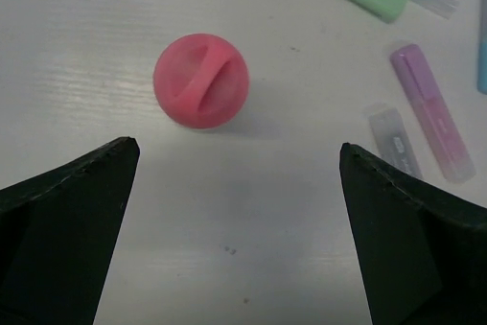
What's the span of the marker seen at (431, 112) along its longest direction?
12.3 centimeters.
